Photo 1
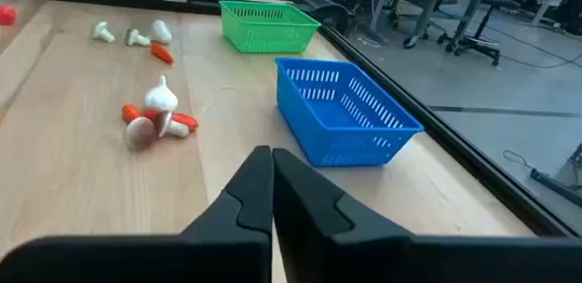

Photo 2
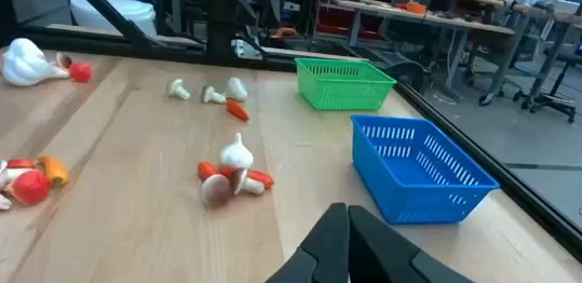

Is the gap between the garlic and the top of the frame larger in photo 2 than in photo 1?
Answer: Yes
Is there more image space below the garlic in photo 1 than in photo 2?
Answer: Yes
